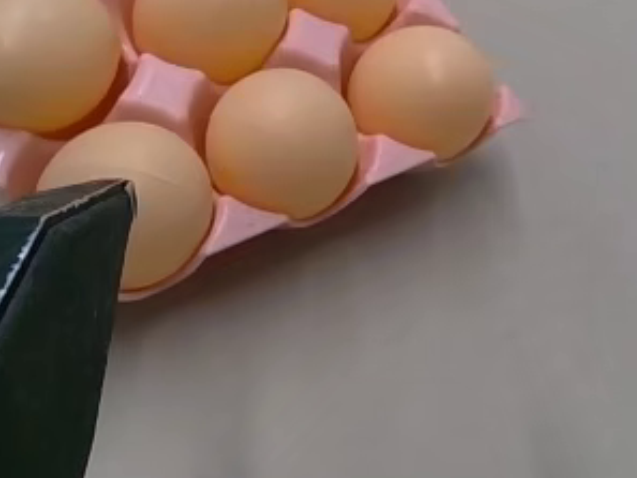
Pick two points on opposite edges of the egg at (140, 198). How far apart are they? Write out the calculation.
True span: about 3.8 cm
Edge pixels: (86, 133), (190, 258)
Span in the image = sqrt((190 - 86)^2 + (258 - 133)^2) = 163 px
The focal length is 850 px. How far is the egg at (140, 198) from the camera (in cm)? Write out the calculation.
Depth = focal length * true span / span in the image = 850 * 3.8 / 163 = 19.8 cm
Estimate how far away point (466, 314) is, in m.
0.23
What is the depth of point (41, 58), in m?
0.20
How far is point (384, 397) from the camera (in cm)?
20.8
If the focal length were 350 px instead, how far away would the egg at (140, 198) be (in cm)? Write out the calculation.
Depth = focal length * true span / span in the image = 350 * 3.8 / 163 = 8.2 cm
